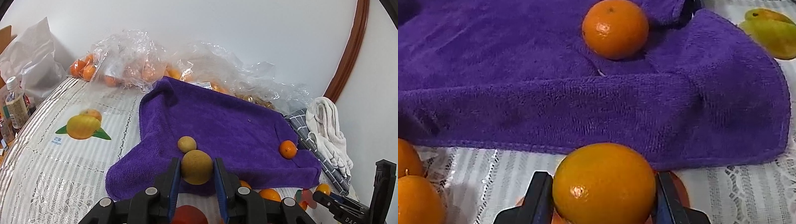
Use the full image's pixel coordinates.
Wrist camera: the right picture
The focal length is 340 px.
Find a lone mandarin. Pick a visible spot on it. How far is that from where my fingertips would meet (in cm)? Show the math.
Where the fingertips would meet: at (605, 189), depth ≈ 12.9 cm
Lone mandarin: at (615, 28), depth ≈ 19.8 cm
Forward = object depth − fingertip depth = 19.8 − 12.9 = 6.9 cm
Right of the fingertips ≈ 0.7 cm
Down from the fingertips ≈ -7.6 cm
Straight-line distance = √(forward² + right² + down²) = √(6.9² + 0.7² + (-7.6)²) = 10.3 cm
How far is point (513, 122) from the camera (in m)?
0.170
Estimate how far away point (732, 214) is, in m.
0.132
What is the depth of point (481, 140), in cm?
18.2
